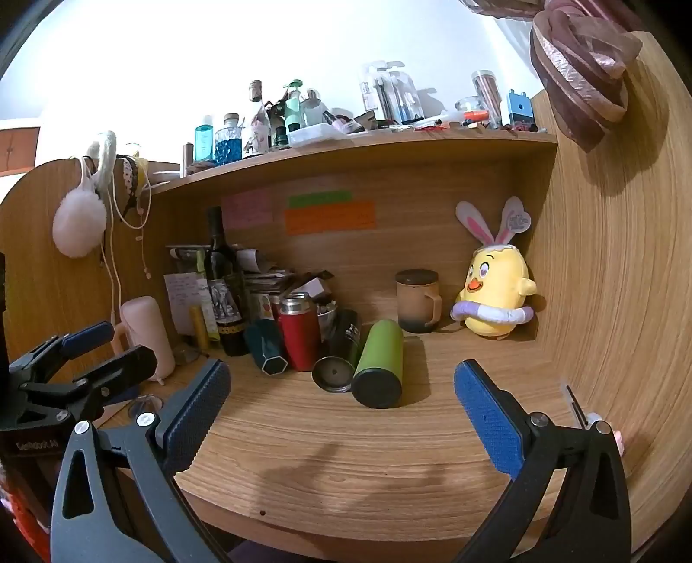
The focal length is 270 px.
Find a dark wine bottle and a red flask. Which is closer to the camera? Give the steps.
Dark wine bottle: pixel (222, 268), depth ≈ 46.0 cm
Red flask: pixel (299, 323), depth ≈ 41.0 cm
Compare the depths: 41.0 < 46.0
Closer to the camera: red flask
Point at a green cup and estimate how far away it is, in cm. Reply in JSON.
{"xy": [376, 386], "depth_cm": 31.9}
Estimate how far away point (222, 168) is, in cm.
37.5
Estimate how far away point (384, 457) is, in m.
0.246
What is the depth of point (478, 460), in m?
0.212
